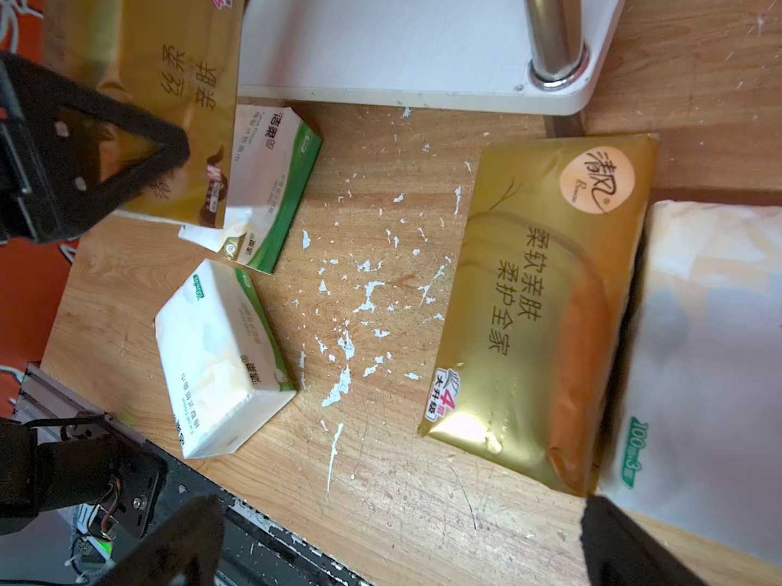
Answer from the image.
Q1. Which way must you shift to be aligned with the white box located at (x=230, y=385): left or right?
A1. Left

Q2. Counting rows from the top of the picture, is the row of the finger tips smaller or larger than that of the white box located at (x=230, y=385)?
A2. Larger

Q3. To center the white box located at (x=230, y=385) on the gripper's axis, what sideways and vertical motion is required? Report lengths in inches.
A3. Left 5.4in; down 3.4in

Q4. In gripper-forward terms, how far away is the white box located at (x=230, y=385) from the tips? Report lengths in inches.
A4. 6.4in

